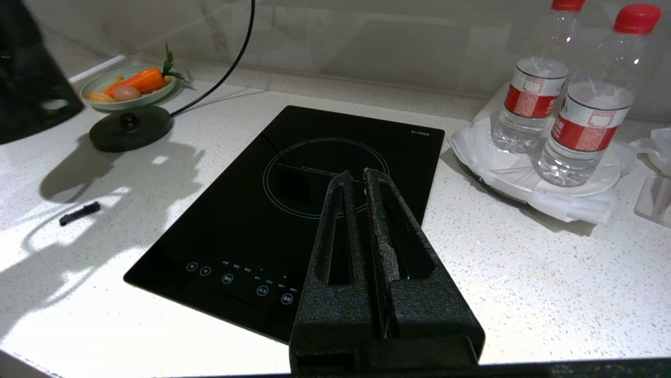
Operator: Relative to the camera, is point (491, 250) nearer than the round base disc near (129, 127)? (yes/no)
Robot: Yes
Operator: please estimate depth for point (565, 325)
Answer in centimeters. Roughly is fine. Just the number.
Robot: 34
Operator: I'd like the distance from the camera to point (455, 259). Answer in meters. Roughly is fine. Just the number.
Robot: 0.40
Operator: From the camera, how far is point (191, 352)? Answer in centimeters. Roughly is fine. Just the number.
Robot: 33
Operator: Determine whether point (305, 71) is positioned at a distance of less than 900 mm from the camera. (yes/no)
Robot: Yes
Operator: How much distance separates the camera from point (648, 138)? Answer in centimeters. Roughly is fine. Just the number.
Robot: 53
